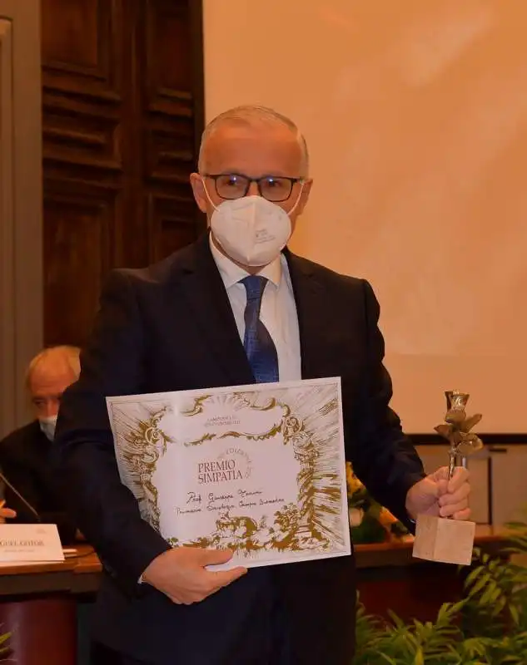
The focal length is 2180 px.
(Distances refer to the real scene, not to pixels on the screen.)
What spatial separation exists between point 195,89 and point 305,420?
21.2ft

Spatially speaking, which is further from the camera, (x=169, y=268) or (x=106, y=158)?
(x=106, y=158)

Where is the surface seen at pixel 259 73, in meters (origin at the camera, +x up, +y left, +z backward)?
(1.16, 0.02, -9.77)

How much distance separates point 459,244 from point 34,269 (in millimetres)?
2136

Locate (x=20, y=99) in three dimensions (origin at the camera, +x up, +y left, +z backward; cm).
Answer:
(102, 106, -953)

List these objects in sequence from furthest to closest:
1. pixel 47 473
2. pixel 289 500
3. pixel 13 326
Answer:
pixel 13 326, pixel 47 473, pixel 289 500

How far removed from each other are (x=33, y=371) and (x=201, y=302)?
16.1 ft

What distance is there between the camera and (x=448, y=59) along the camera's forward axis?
1048 centimetres

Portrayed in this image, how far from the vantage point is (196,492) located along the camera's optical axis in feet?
10.4

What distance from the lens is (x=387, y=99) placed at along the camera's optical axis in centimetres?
1026

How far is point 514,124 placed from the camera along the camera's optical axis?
10609 millimetres

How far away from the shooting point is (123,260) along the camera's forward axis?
10352mm

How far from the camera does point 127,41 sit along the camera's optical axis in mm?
10453

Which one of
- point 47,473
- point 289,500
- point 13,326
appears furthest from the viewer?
point 13,326

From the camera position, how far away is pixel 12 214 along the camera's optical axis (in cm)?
950

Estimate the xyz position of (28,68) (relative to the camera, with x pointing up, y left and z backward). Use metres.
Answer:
(1.15, 1.02, -9.53)

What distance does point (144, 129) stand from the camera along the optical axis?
34.3ft

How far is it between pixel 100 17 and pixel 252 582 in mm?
7340

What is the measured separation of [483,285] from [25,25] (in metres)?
2.55

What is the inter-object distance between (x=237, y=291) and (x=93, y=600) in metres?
2.70

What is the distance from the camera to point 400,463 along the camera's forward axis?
11.8ft
